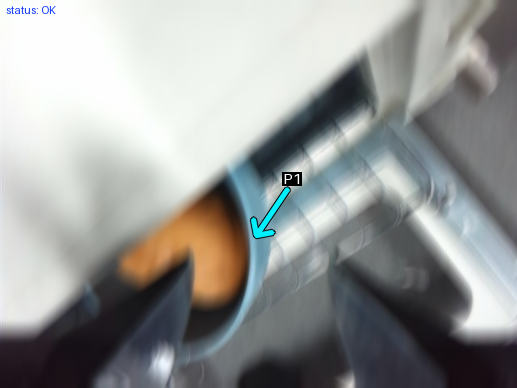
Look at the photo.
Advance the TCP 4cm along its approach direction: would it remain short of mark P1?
Nope.
